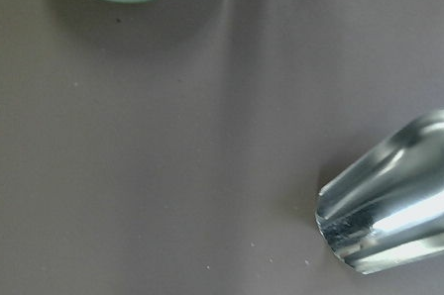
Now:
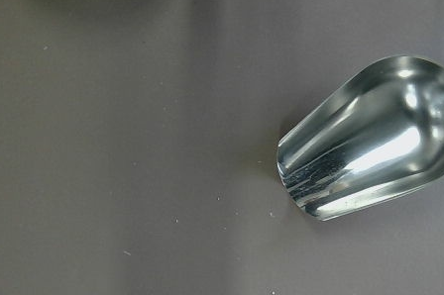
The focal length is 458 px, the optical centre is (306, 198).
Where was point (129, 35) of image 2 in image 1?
[165, 72]
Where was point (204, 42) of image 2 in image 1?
[243, 82]
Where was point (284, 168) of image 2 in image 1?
[324, 219]
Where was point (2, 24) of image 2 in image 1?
[33, 57]
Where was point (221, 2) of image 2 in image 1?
[261, 41]
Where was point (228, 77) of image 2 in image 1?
[266, 119]
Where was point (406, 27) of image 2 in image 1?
out of view
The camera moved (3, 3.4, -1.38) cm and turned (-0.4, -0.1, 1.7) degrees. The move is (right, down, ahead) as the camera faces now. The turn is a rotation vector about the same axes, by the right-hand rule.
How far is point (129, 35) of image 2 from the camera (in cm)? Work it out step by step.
In image 1: (165, 72)
Lens distortion: small
Corrected for the turn = (165, 72) rotated by (0.4, 0.1, -1.7) degrees = (162, 73)
Disparity in y = 73 - 35 = 38 px
Pixels from centre = 73 - 198 = -125 px
Depth = (focal length * move down - pixels from centre * move ahead) / disparity = (458 * 3.4 - (-125) * (-1.38)) / 38 = (1557.2 - 172.5) / 38 = 1384.7 / 38 = 36.4 cm
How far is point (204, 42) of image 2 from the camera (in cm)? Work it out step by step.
In image 1: (243, 82)
Lens distortion: small
Corrected for the turn = (243, 82) rotated by (0.4, 0.1, -1.7) degrees = (240, 81)
Disparity in y = 81 - 42 = 39 px
Pixels from centre = 81 - 198 = -117 px
Depth = (focal length * move down - pixels from centre * move ahead) / disparity = (458 * 3.4 - (-117) * (-1.38)) / 39 = (1557.2 - 161.46) / 39 = 1395.74 / 39 = 35.8 cm
